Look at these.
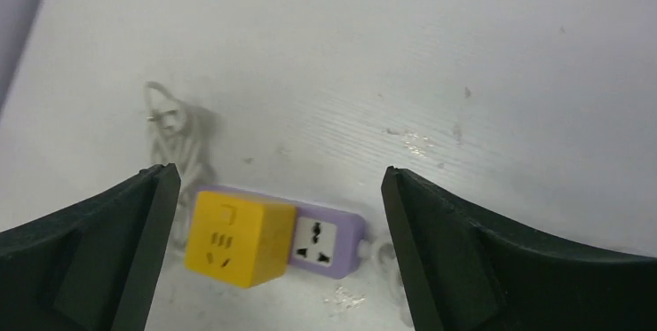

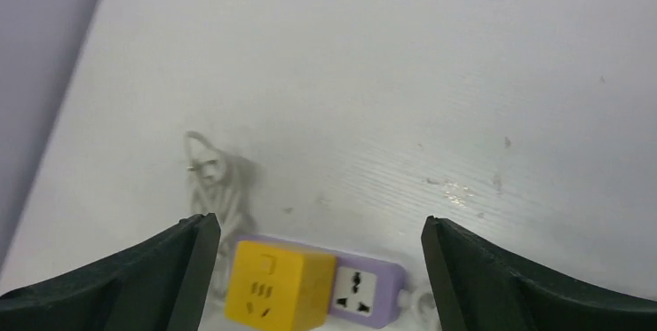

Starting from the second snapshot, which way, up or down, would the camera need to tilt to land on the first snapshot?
down

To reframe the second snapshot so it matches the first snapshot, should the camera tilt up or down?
down

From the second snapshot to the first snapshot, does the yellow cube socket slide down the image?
no

